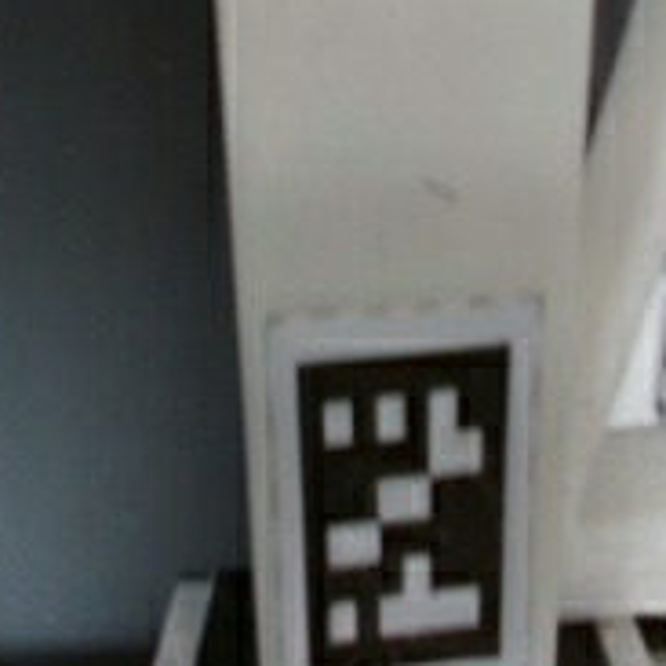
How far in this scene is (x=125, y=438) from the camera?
10.61 inches

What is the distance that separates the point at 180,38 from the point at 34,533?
0.478 ft

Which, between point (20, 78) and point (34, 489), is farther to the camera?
point (34, 489)

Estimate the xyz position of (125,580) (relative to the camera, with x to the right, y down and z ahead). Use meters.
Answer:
(-0.097, 0.065, 0.278)

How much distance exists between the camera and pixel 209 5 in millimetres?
244

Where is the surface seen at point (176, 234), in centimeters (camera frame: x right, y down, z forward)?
(-6.9, -2.5, 25.7)

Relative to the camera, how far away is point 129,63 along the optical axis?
248 millimetres

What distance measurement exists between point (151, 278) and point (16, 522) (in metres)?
0.092

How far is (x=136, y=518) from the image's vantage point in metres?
0.274

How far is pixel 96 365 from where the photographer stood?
26.5 cm

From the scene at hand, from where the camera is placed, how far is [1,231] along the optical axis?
25.8cm

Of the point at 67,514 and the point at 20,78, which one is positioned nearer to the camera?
the point at 20,78

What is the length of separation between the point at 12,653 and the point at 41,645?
0.046ft

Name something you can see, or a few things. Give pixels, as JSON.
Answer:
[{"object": "upright white bar", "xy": [402, 121]}, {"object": "black-and-white tag", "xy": [402, 514]}]

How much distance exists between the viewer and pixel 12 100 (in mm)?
250

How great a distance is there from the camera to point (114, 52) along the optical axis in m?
0.247
